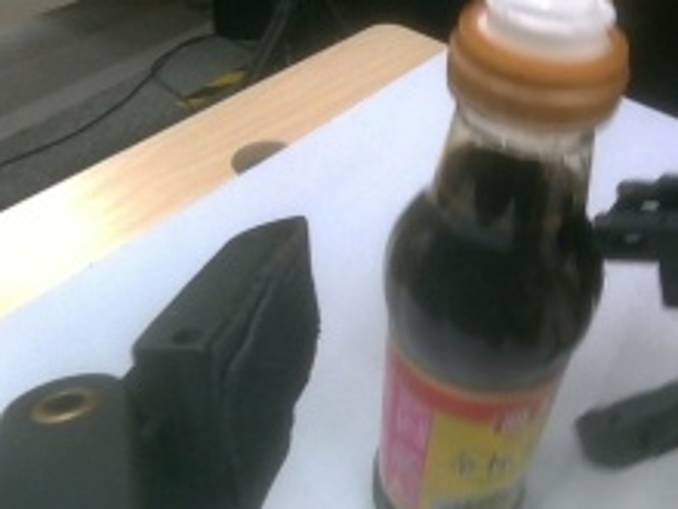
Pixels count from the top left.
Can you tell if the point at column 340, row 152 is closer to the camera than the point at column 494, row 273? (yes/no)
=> no
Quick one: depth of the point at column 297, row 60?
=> 1.61 m
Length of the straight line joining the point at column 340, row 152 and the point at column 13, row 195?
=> 1.26 m
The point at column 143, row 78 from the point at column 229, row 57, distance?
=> 0.24 m
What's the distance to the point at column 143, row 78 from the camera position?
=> 1.87 m
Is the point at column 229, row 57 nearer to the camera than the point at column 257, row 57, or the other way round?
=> the point at column 257, row 57
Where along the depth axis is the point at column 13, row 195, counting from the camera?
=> 1.55 m
